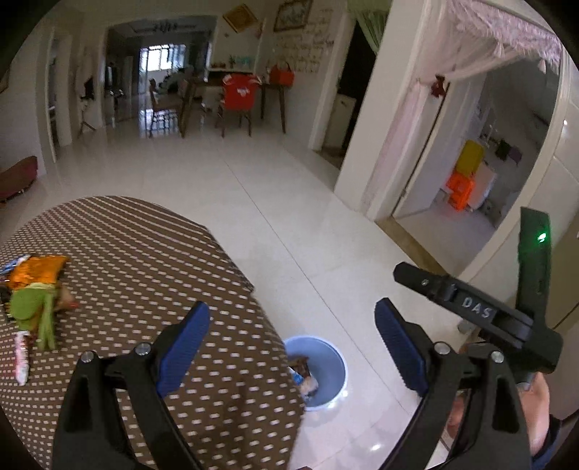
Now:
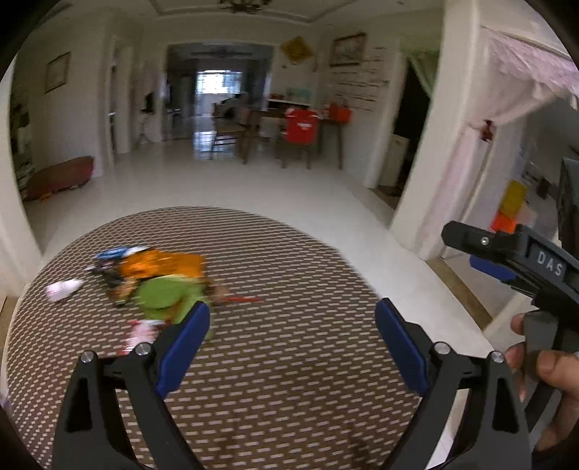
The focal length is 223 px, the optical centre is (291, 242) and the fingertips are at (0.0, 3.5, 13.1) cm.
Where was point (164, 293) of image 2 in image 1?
[26, 303]
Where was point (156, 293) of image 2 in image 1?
[21, 305]
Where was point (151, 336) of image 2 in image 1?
[24, 347]
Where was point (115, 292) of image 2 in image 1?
[7, 306]
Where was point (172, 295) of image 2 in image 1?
[30, 305]
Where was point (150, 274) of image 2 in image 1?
[25, 284]
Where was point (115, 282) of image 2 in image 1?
[6, 296]
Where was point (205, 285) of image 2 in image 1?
[57, 291]
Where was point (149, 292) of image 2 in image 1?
[17, 304]
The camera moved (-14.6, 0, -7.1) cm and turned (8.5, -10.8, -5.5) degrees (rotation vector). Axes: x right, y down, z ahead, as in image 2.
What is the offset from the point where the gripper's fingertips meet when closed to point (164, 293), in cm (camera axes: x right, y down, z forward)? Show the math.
Match in image 1: (26, 303)
Lens distortion: too large to triangulate
Depth by eye ≈ 21.2 cm
Right of the camera ≈ -13.8 cm
Down from the camera ≈ 5.6 cm
From the fingertips = (right, down, depth) - fingertips = (-13.8, 5.6, 21.2) - (0.0, 3.5, 13.1) = (-13.8, 2.1, 8.1) cm
Between the fingers? no
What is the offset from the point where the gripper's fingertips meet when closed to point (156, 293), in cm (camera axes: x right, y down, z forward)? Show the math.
Match in image 1: (21, 305)
Lens distortion: too large to triangulate
Depth by eye ≈ 21.0 cm
Right of the camera ≈ -14.9 cm
Down from the camera ≈ 5.7 cm
From the fingertips = (right, down, depth) - fingertips = (-14.9, 5.7, 21.0) - (0.0, 3.5, 13.1) = (-14.9, 2.2, 7.9) cm
Between the fingers? no
